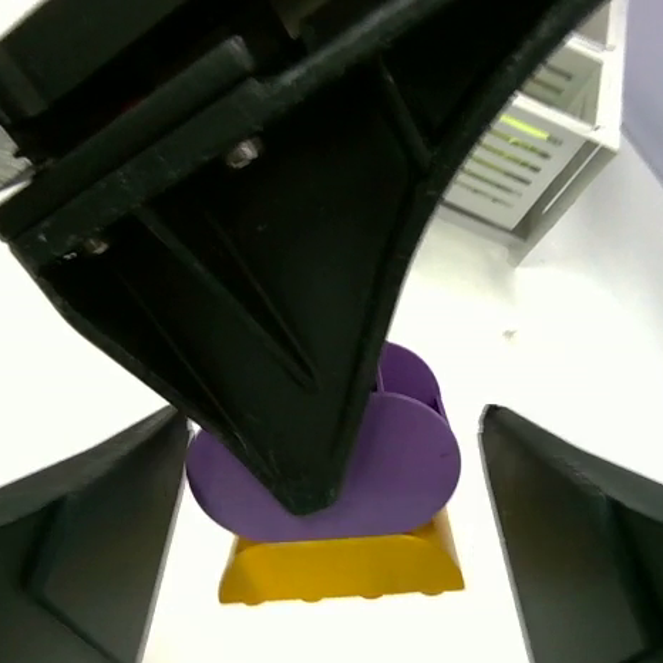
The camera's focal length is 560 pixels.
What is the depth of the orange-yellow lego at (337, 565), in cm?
13.8
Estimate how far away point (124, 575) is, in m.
0.107
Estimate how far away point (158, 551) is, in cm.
12.7
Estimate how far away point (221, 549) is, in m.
0.308
